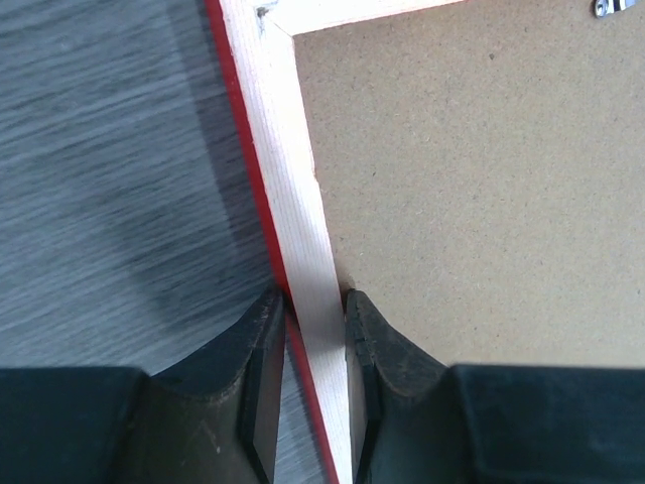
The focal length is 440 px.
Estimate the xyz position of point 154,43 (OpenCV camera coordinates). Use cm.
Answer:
(-4.3, -5.1, 11.2)

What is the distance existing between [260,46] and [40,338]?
0.344ft

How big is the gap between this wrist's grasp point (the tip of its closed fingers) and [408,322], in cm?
4.7

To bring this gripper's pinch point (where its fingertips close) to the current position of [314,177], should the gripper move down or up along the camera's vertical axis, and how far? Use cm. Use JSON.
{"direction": "up", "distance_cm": 3.9}

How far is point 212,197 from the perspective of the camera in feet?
0.430

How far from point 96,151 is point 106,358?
6.5cm

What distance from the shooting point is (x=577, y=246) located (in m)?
0.192

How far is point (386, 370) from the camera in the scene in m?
0.078

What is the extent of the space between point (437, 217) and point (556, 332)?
10.0 centimetres

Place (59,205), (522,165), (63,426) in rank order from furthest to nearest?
(522,165) → (59,205) → (63,426)

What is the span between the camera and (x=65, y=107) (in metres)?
0.109

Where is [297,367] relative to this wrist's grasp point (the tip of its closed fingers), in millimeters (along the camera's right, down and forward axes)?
(-6, 28, 14)

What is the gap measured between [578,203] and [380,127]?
0.329 feet

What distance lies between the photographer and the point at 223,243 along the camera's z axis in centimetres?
13.7

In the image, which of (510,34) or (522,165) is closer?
(510,34)

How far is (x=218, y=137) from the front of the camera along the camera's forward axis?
0.126 meters

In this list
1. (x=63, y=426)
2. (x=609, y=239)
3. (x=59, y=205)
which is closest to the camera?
(x=63, y=426)

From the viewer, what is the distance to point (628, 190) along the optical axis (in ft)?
0.621

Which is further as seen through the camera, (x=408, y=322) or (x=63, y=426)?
(x=408, y=322)

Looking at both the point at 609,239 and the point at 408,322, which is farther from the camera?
the point at 609,239

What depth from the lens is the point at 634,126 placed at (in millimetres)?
177

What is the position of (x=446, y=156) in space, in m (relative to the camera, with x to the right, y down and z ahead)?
(0.043, -0.030, 0.153)

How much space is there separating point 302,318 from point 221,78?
8.0 centimetres

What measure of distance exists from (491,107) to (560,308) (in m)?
0.106

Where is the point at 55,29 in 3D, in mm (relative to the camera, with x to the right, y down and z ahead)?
(-64, -51, 103)

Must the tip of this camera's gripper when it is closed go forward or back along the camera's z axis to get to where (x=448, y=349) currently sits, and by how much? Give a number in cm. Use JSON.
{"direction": "forward", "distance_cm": 3.8}

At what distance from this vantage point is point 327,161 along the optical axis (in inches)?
5.42
